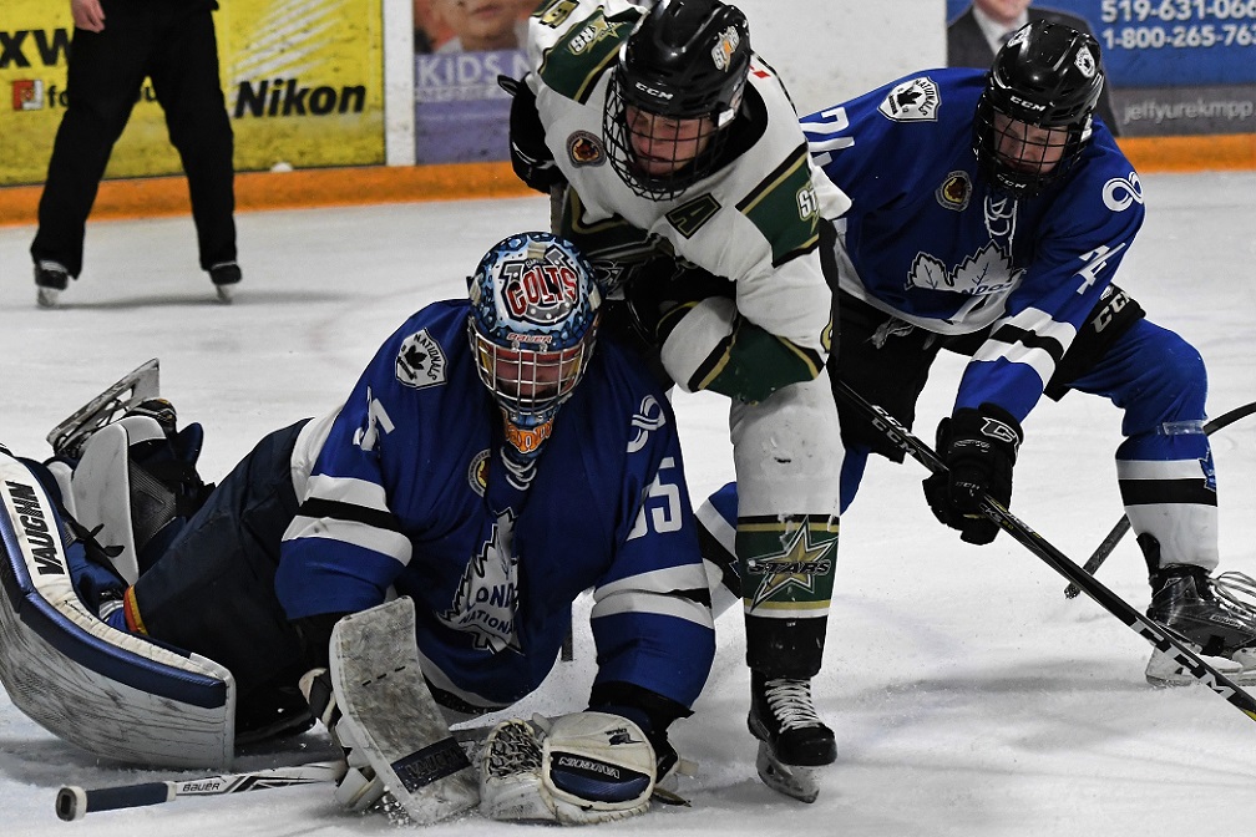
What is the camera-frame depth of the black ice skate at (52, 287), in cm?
1460.0
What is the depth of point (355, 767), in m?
6.195
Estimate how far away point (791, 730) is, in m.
6.308
